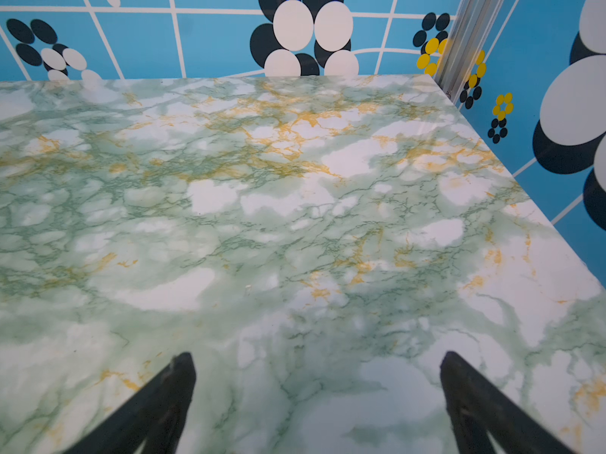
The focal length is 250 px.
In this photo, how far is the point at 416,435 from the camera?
0.138 meters

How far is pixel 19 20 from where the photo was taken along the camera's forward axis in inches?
12.48

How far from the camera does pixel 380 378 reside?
154 millimetres

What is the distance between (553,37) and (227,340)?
1.425ft

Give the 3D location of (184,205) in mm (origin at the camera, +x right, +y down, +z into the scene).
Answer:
(-104, -18, 228)

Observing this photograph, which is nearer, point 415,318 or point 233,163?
point 415,318

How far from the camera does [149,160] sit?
26.0 cm

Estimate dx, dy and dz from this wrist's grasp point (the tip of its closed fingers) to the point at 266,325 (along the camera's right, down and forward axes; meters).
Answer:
(-0.027, 0.012, 0.074)

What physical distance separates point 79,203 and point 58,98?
0.191 meters

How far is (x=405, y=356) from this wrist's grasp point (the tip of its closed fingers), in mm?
94

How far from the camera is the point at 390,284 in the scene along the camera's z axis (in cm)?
18.9

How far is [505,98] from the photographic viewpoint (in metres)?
0.338

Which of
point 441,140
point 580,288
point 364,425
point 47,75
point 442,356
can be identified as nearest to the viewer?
point 364,425

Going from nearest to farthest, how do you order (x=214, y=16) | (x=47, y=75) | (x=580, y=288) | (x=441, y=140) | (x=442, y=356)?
(x=442, y=356)
(x=580, y=288)
(x=441, y=140)
(x=214, y=16)
(x=47, y=75)

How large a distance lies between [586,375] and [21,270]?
386 mm

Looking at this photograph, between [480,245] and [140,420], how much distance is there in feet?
0.799

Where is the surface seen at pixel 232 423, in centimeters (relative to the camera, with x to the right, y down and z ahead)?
(-3.8, 9.9, 14.0)

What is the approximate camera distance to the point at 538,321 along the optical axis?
17.5 cm

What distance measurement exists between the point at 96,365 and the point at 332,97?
1.153 ft

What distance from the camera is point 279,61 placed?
1.250 feet

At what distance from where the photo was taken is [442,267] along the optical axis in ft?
0.651

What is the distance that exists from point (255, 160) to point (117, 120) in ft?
0.572

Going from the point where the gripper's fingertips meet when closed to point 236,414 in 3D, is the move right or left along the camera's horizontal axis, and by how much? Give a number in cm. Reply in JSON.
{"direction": "left", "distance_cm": 4.0}

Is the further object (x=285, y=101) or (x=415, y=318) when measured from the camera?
(x=285, y=101)

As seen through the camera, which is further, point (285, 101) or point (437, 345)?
point (285, 101)

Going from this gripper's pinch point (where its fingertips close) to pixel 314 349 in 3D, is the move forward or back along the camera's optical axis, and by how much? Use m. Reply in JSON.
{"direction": "forward", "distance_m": 0.066}

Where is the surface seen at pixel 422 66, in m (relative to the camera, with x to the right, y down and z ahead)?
(0.197, -0.248, 0.408)
